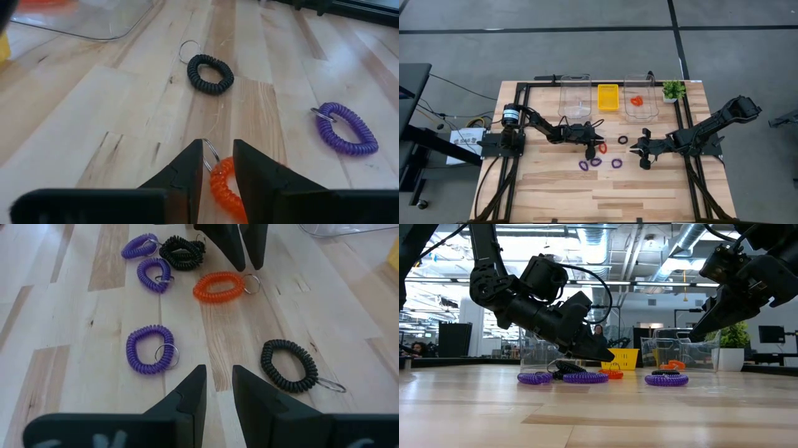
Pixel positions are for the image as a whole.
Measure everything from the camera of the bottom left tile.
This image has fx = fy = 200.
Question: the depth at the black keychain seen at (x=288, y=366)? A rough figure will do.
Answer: 7 in.

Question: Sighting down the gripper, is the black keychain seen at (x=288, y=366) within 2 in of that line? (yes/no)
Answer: No.

